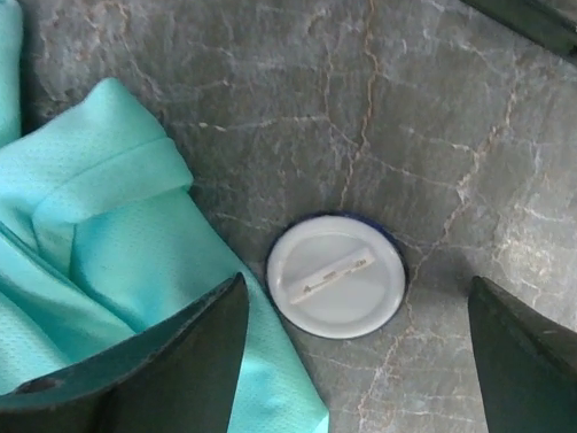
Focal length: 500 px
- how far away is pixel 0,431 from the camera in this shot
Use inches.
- 2.0in.
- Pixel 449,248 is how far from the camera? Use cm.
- 14.1cm.
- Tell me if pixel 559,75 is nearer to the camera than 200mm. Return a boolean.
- True
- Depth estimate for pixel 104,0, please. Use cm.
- 13.3cm.
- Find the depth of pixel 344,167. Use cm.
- 13.7cm.
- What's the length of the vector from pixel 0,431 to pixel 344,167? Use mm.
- 102mm.
